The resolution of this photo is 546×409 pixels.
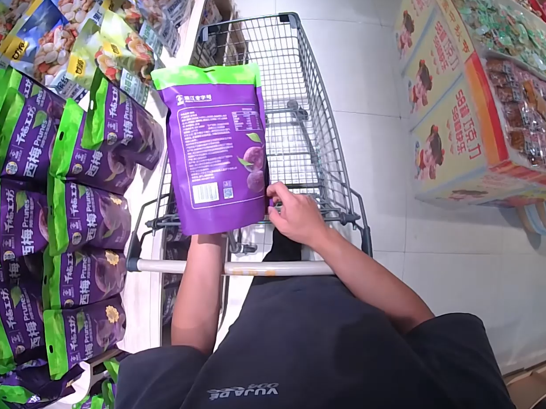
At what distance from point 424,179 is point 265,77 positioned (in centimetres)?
93.3

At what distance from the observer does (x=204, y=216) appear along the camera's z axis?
1.400 feet

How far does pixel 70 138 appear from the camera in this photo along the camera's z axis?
1.573 ft

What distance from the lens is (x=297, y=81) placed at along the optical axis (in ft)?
3.39

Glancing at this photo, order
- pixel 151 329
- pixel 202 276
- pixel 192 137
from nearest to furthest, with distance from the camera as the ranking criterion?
pixel 192 137
pixel 202 276
pixel 151 329

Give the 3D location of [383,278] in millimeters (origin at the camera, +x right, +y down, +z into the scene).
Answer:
(187, 119, 412)

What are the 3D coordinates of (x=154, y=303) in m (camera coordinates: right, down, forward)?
(-0.318, 0.270, 0.651)

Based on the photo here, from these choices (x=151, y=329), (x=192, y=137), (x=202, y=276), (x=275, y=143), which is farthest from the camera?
(x=275, y=143)

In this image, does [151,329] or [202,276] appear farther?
[151,329]

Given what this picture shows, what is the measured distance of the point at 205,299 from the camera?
427 millimetres

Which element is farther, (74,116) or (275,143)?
(275,143)

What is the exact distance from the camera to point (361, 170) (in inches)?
59.74

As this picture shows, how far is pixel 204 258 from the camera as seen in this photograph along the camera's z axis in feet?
1.52

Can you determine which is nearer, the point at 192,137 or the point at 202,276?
the point at 192,137

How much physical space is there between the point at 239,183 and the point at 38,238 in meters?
0.47

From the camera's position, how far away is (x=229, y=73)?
44.0cm

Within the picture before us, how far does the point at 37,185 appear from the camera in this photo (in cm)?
44.0

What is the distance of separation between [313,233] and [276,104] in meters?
0.73

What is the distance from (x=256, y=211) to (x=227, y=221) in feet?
0.18

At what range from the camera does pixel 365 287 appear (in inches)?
15.92

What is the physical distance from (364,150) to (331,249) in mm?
1229

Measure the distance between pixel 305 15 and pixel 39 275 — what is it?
210.0 centimetres

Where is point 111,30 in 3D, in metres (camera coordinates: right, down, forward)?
(-0.384, -0.449, 0.485)
